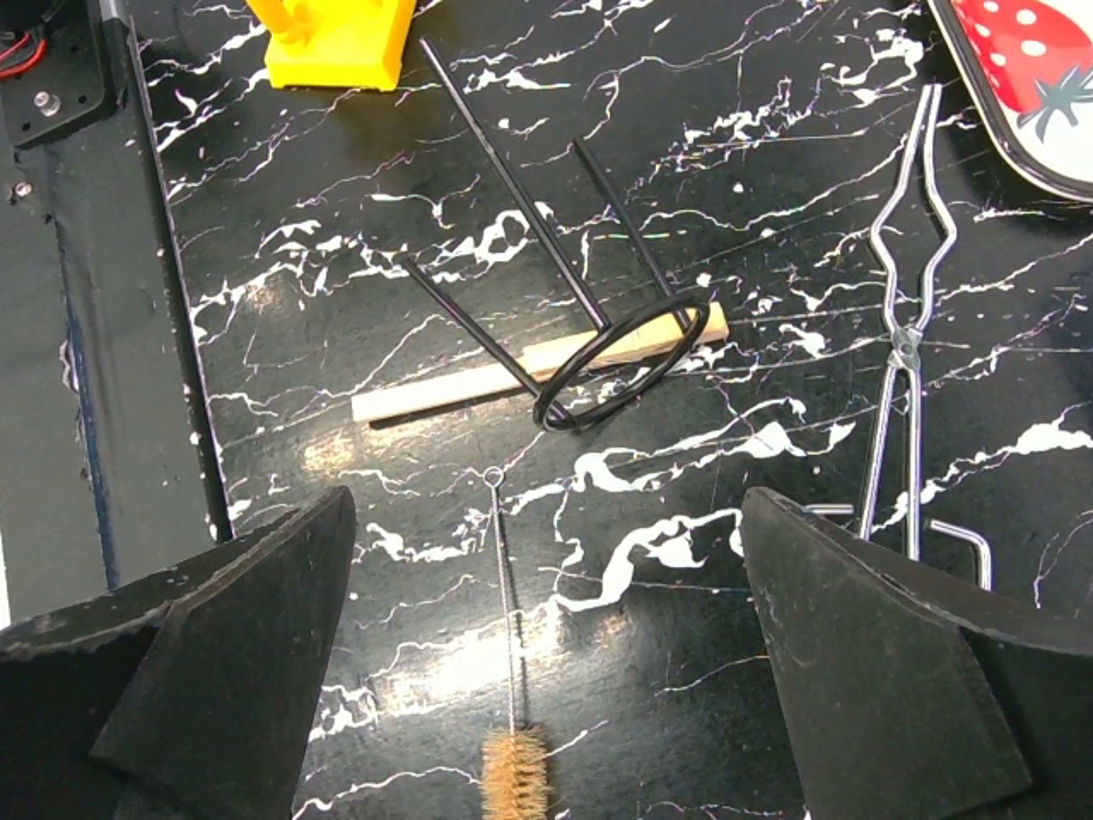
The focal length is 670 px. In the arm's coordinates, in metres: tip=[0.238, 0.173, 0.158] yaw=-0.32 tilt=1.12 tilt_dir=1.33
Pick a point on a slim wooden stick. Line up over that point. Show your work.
Slim wooden stick: at (480, 383)
Where the gripper would land: (607, 544)
Offset right in the picture ≈ -0.056 m
Offset up in the picture ≈ 0.073 m
Picture right, in the arm's axes = (cos(yaw), sin(yaw)) = (cos(-0.32), sin(-0.32)) = (0.949, -0.315)
Picture up, in the arm's axes = (-sin(yaw), cos(yaw)) = (0.315, 0.949)
Move = offset right × picture right + offset up × picture up = -0.056 × (0.949, -0.315) + 0.073 × (0.315, 0.949) = (-0.030, 0.087) m
Target = tip + move = (0.238, 0.173) + (-0.030, 0.087) = (0.208, 0.260) m
Distance to move = √((-0.030)² + 0.087²) = 0.092 m
Already lined up (within 0.02 m)? 0.092 ≥ 0.02, so no
